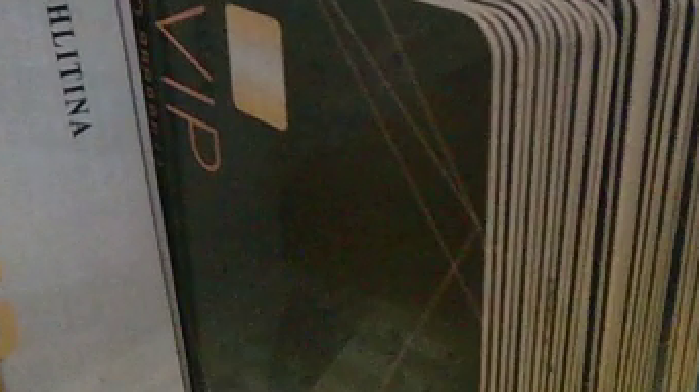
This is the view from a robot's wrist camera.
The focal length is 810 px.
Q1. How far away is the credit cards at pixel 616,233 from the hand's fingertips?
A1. Distance from the claw tips to the credit cards at pixel 616,233 is estimated at 0.039 m.

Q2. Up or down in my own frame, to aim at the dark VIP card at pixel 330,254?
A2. Per the wrist feed, pointing the jaws at the dark VIP card at pixel 330,254 needs a move up.

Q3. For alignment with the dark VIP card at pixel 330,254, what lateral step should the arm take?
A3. The TCP must translate sideways to align with the dark VIP card at pixel 330,254, by 0.006 m to the left.

